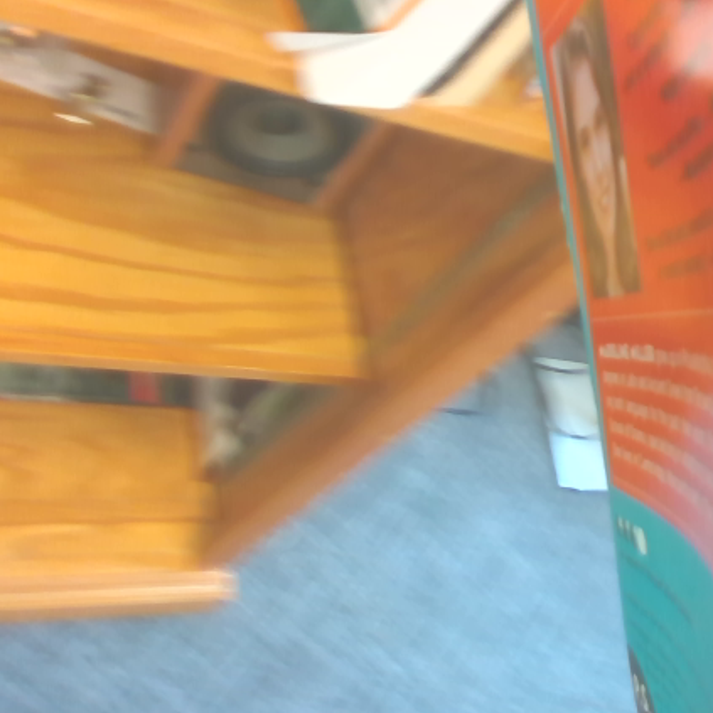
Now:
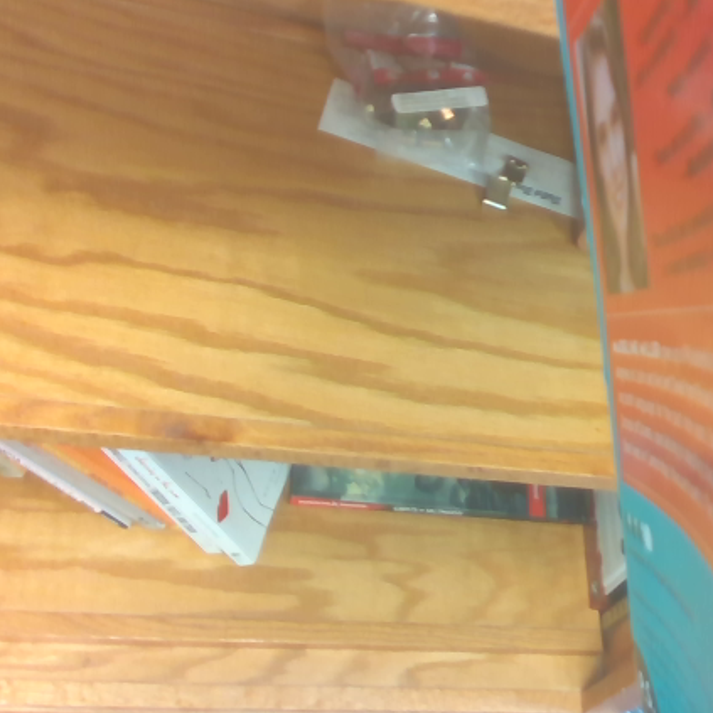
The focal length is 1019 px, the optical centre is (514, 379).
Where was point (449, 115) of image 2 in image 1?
[25, 33]
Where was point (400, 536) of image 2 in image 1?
[4, 423]
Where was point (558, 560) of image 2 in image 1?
[164, 439]
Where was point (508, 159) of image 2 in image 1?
[88, 77]
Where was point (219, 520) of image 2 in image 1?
out of view
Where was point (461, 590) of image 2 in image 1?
[68, 470]
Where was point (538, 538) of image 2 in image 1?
[146, 420]
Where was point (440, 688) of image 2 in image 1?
[50, 557]
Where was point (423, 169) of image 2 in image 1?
[1, 83]
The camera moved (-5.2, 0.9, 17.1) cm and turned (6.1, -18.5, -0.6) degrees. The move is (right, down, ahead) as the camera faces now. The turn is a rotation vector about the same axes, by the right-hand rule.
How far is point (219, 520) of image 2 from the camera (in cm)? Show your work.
In image 1: out of view, so can't triangulate
Estimated depth ≈ 85.2 cm
